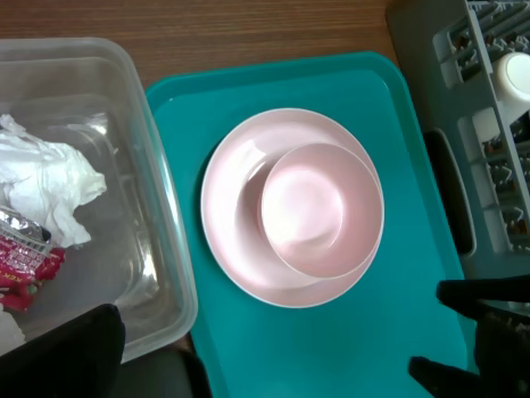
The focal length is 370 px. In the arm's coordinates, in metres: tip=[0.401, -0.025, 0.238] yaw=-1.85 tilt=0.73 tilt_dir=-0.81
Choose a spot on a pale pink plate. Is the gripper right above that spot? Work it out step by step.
Pale pink plate: at (286, 129)
Spot straight below the gripper: (202, 283)
Gap right in the image ≈ 0.087 m
Gap up in the image ≈ 0.138 m
Image right, in the arm's axes = (cos(yaw), sin(yaw)) = (cos(-1.85), sin(-1.85)) = (-0.276, -0.961)
Image up, in the arm's axes = (-sin(yaw), cos(yaw)) = (0.961, -0.276)
Move = gap right × image right + gap up × image up = 0.087 × (-0.276, -0.961) + 0.138 × (0.961, -0.276) = (0.109, -0.122) m
New position = tip + move = (0.401, -0.025) + (0.109, -0.122) = (0.510, -0.147) m
Distance to move = √(0.109² + (-0.122)²) = 0.164 m
Lined up (within 0.02 m)? 0.164 ≥ 0.02, so no
